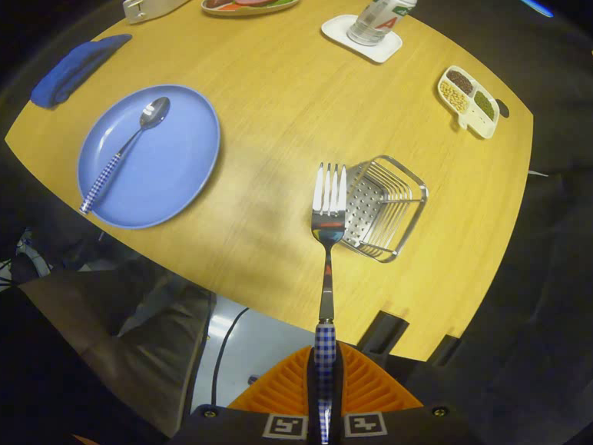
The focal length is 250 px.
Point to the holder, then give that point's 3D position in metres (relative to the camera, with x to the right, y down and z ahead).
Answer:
[384,207], at (0.121, -0.026, 0.335)

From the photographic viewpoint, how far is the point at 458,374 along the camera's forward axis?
412 millimetres

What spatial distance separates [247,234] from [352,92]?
0.935 ft

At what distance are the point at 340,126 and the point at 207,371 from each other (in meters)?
1.331

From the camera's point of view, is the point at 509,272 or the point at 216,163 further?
the point at 509,272

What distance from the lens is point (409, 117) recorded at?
34.6cm

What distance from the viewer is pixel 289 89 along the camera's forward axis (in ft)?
1.044

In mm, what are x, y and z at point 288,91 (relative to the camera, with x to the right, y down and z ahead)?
(-18, -216, 318)

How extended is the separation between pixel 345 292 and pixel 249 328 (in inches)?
36.85

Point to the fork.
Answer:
(329, 217)

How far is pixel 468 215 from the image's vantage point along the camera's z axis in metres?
0.361

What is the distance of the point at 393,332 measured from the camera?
33.9 cm

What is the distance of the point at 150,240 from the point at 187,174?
0.111 m

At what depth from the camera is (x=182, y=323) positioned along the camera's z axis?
58.2 centimetres

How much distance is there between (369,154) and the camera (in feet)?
1.108

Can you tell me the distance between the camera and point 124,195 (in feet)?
0.922

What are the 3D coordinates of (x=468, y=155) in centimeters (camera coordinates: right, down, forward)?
(30.3, -15.0, 36.4)

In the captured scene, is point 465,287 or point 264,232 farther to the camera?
point 465,287

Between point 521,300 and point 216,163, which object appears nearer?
point 216,163
